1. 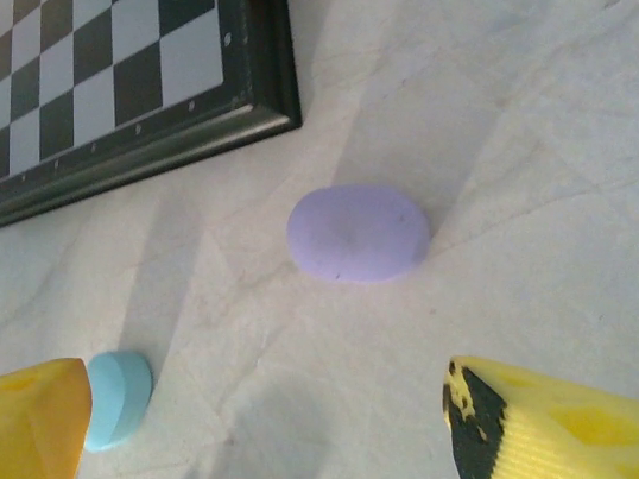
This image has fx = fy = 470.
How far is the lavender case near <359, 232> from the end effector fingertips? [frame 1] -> 4.2 inches
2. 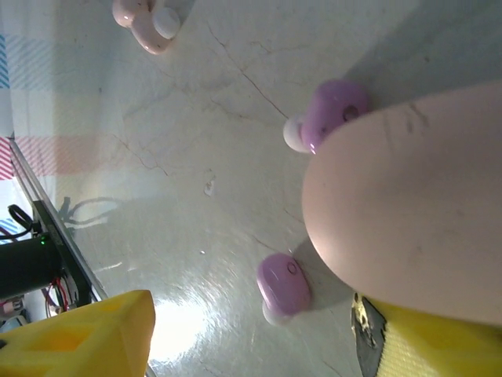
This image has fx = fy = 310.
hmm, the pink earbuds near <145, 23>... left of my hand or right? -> left
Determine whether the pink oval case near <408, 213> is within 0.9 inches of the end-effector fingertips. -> no
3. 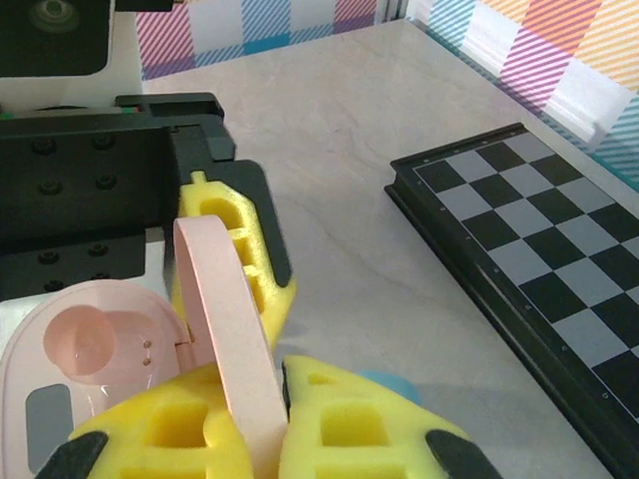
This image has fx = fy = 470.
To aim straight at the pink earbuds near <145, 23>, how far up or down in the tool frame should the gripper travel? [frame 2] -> 3.1 inches up
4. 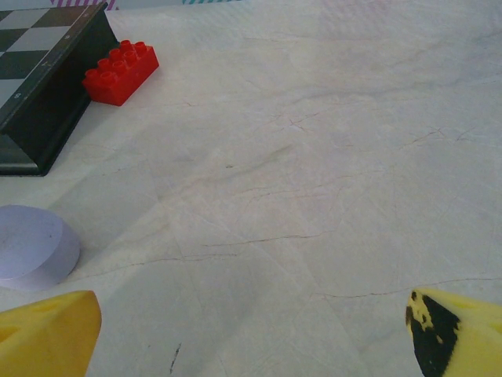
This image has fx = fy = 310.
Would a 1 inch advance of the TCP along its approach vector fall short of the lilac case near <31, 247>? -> yes
